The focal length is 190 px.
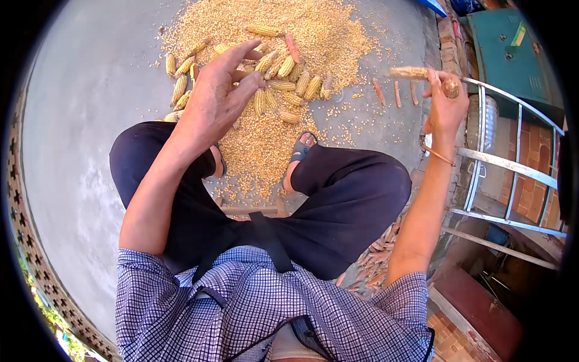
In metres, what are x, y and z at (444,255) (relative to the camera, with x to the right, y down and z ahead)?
(1.311, 0.645, 1.067)

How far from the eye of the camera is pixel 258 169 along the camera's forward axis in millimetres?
728

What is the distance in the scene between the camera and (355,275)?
1031 millimetres

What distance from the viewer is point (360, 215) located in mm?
330

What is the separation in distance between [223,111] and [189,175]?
0.21 metres

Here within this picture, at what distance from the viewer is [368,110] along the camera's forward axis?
29.14 inches

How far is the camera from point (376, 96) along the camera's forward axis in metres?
0.73

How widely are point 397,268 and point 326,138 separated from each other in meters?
0.57

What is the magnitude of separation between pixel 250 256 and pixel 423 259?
0.33 metres

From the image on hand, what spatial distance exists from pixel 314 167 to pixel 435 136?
347 mm

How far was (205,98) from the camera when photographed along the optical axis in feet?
0.49

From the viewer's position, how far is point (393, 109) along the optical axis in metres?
0.77

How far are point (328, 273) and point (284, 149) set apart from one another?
48.9 cm

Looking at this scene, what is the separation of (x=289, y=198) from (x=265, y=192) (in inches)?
4.05

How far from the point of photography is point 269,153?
0.71 meters

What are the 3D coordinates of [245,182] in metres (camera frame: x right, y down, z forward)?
(-0.181, 0.014, 0.731)

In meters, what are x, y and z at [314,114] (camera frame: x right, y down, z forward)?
(0.098, -0.257, 0.707)

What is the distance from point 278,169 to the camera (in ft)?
2.44
